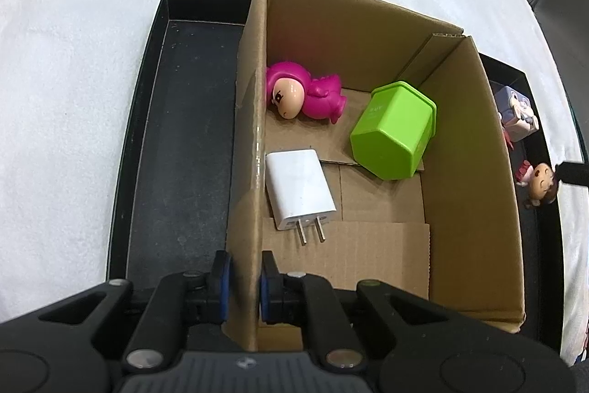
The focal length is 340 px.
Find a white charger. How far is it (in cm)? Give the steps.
Location: (300, 195)
Edge pixels: (271, 203), (329, 190)
Apparent size = √((329 - 271)² + (203 - 190)²) = 59 px
Physical size ≈ 3.8 cm
Distance from the camera = focal length · physical size / apparent size = 340 · 3.8 / 59 = 21.9 cm
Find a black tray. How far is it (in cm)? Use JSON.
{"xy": [173, 185], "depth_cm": 23.4}
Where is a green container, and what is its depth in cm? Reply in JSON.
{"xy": [389, 139], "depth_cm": 20.2}
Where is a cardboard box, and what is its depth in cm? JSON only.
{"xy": [440, 232], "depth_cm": 22.0}
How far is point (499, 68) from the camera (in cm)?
29.9
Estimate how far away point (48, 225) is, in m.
0.216
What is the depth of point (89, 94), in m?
0.252
